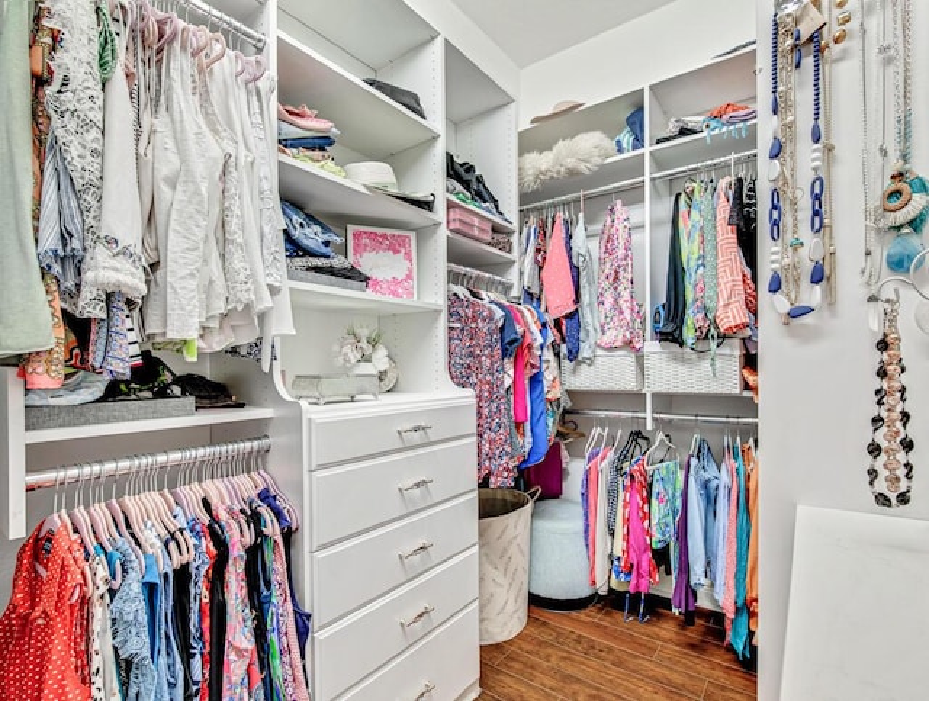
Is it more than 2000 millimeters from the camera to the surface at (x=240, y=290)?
Nope.

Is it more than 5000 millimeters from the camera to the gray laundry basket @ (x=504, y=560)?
Nope.

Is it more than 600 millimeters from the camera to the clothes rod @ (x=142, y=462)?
Yep.

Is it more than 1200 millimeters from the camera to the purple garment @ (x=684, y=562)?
Yep.

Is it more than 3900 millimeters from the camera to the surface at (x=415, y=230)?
Nope.

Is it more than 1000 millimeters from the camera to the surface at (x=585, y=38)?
Yep.

